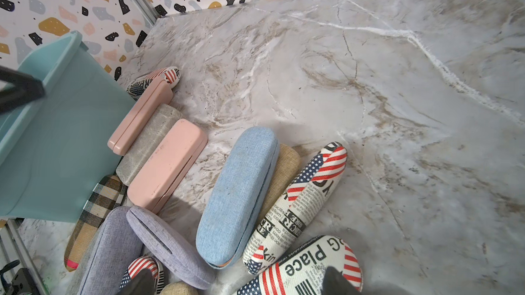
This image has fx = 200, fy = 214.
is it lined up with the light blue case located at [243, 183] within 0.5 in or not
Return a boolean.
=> False
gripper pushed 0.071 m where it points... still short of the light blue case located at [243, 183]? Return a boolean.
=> True
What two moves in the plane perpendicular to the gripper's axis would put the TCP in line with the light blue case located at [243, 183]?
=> Right by 0.2 in, down by 1.1 in
